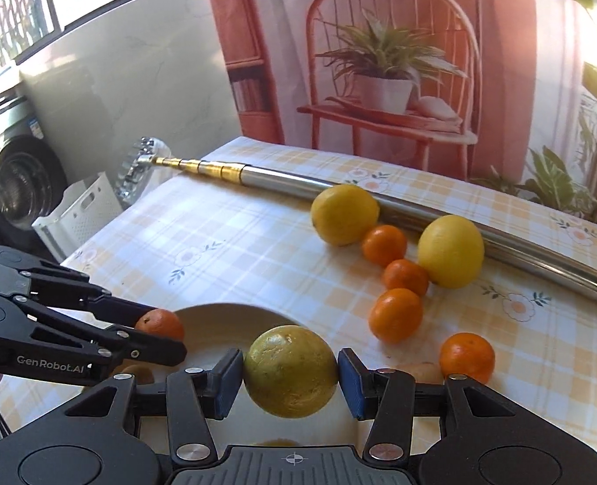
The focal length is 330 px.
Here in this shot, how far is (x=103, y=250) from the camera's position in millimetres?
380

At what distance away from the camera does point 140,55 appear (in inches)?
39.78

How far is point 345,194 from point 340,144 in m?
0.59

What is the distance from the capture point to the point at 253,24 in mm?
737

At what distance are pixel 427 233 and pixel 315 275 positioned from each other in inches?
4.08

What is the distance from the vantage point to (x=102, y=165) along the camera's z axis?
1242mm

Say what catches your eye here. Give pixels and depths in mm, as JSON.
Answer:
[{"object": "green fruit", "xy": [291, 371], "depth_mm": 119}]

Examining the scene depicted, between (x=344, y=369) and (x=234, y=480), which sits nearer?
(x=234, y=480)

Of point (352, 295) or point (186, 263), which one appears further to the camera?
point (186, 263)

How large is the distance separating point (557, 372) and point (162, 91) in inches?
54.30

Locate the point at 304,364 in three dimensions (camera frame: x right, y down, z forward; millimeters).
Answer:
(2, 47, 121)

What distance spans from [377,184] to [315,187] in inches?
3.50

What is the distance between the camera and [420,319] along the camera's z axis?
20.8 cm

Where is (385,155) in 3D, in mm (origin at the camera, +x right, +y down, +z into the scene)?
(210, -216, 761)

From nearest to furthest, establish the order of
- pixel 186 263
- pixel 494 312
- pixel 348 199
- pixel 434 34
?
1. pixel 494 312
2. pixel 348 199
3. pixel 186 263
4. pixel 434 34

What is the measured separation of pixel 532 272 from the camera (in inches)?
9.20

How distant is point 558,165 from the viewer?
478 millimetres

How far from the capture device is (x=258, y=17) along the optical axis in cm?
71.3
